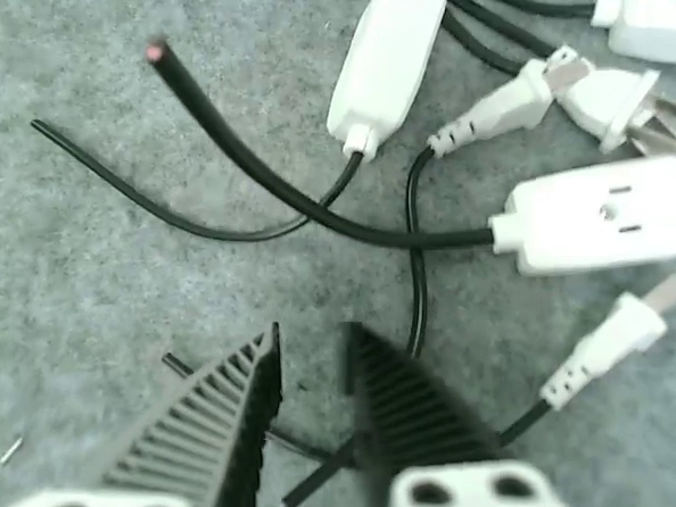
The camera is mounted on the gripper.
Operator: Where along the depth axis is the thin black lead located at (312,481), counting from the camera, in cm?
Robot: Approximately 14.5 cm.
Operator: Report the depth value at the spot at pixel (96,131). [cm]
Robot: 17.2 cm or so.
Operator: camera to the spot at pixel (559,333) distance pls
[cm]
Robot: I'd estimate 16.6 cm.
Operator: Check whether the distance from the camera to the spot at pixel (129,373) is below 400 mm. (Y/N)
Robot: Y.
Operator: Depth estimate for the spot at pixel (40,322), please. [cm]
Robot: Somewhere near 16.0 cm.
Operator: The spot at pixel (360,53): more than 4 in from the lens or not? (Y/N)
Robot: Y.
